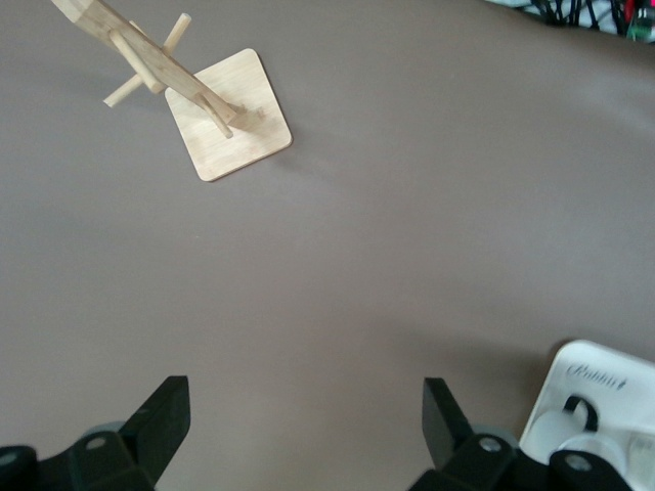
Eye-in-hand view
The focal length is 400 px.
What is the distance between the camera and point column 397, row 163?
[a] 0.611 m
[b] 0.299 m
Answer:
[a]
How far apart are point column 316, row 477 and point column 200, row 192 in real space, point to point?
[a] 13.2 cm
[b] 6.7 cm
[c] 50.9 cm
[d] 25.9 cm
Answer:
[c]
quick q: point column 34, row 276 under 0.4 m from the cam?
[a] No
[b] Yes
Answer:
[a]
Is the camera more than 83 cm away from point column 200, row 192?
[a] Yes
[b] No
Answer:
[b]
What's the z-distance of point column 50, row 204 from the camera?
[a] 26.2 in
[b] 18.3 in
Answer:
[a]
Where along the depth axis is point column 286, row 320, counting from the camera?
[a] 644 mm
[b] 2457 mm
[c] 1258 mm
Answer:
[a]
